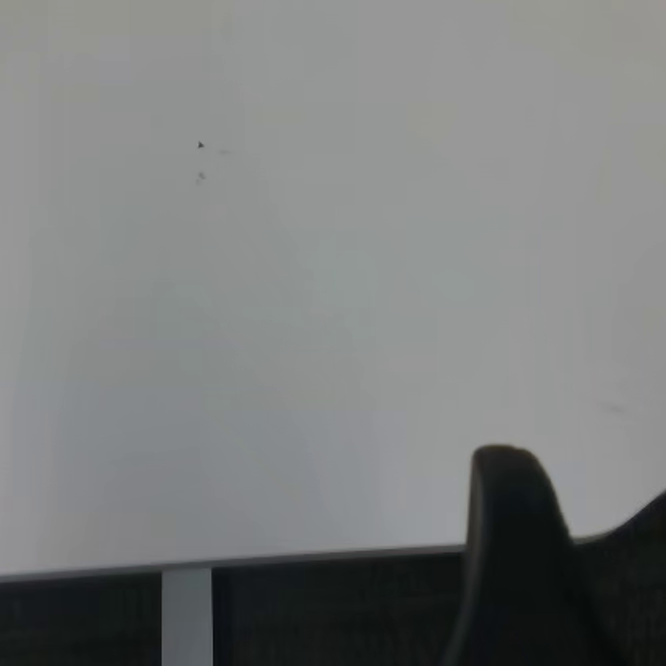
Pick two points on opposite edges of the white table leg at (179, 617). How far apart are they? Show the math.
True size ≈ 6.5 cm
Edges: (162, 617), (212, 617)
Apparent size = 212 - 162 = 50 px
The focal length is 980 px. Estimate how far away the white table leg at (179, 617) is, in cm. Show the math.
Depth = focal length · true size / apparent size = 980 · 6.5 / 50 = 127.4 cm
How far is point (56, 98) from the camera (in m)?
0.59
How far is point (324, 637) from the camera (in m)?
1.28
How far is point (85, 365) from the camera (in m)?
0.51
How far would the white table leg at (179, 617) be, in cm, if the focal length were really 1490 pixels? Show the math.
Depth = focal length · true size / apparent size = 1490 · 6.5 / 50 = 193.7 cm
